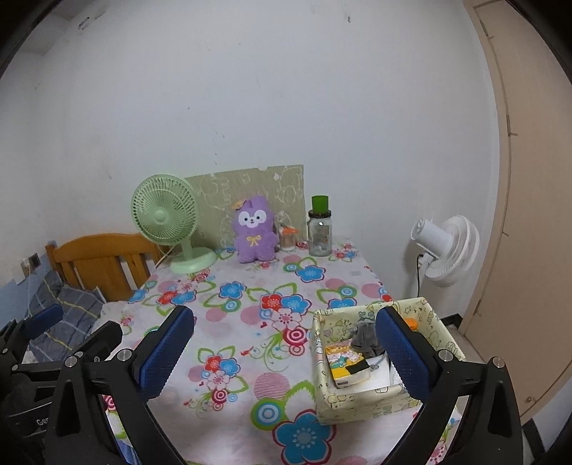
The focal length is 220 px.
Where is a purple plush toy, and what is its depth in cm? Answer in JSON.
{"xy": [253, 223], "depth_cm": 69.2}
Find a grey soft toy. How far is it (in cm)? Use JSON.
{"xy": [364, 341], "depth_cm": 26.9}
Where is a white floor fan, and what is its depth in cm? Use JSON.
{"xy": [449, 244], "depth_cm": 63.9}
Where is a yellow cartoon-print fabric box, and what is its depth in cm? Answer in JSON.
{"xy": [332, 325], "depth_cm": 32.6}
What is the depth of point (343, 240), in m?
0.80
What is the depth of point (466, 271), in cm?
55.4
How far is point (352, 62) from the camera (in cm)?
56.4
